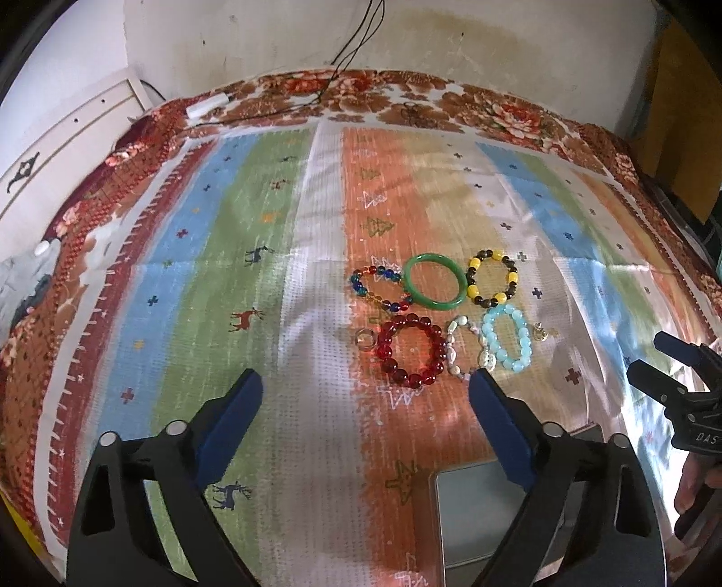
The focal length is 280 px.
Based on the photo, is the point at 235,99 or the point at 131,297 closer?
the point at 131,297

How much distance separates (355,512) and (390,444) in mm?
62

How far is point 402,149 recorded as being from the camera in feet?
1.592

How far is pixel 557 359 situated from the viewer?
0.245 metres

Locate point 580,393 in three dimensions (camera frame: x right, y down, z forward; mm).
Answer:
(224, 100, 214)

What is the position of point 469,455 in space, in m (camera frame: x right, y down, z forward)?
(0.086, 0.131, 0.192)

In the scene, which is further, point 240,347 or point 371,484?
point 240,347

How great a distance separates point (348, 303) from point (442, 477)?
0.606 feet

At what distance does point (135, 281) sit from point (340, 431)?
0.314 meters

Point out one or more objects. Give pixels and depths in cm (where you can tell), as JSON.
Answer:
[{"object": "red bead bracelet", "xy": [412, 322]}, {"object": "small ring", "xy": [364, 339]}, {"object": "open metal tin", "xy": [473, 511], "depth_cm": 11.5}, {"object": "green bangle", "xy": [433, 257]}, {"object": "white headboard", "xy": [67, 131]}]

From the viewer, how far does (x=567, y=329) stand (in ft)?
0.873

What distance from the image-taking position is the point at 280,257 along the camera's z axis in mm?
301

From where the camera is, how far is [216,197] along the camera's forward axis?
1.215 feet

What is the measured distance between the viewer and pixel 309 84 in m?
0.667

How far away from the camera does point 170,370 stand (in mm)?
212

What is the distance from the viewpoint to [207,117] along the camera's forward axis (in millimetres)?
585

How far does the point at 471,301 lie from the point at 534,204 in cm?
29.2

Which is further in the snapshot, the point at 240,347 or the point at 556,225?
the point at 556,225
